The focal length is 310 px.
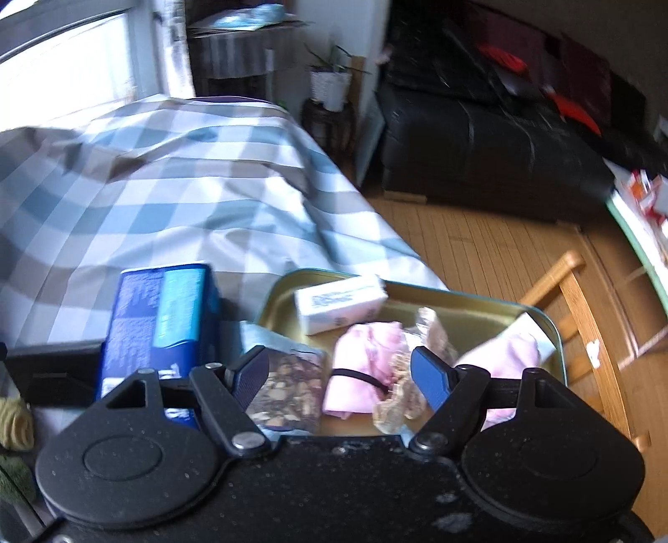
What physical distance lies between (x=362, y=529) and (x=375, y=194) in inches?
43.07

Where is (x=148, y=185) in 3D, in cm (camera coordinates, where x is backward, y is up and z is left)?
(-41.3, 14.4, 31.0)

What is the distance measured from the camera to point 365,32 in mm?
859

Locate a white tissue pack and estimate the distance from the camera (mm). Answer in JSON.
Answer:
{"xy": [340, 301], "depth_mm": 262}

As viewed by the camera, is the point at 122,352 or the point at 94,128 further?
the point at 94,128

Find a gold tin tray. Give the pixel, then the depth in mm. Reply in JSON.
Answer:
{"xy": [551, 330], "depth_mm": 269}

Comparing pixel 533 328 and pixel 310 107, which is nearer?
pixel 533 328

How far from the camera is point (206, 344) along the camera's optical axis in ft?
0.744

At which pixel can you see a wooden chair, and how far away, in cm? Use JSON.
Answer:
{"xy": [582, 302], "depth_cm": 25.6}

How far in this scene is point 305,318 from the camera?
0.259m

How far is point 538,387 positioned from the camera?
75 mm

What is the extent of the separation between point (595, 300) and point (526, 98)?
889 millimetres

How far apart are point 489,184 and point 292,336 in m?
0.928

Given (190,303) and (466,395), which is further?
(190,303)

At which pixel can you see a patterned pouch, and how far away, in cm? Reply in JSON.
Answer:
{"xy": [288, 389], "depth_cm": 22.1}

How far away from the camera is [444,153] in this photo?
0.865 meters

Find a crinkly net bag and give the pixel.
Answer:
(397, 401)

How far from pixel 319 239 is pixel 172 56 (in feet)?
2.852

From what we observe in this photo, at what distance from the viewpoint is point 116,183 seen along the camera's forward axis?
1.364 feet

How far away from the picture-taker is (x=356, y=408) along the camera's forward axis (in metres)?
0.222

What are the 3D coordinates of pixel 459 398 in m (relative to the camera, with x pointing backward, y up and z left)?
(-0.072, -0.031, -0.030)

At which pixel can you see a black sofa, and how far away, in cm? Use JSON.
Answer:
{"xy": [480, 138], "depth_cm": 82.3}

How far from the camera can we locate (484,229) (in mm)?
1028
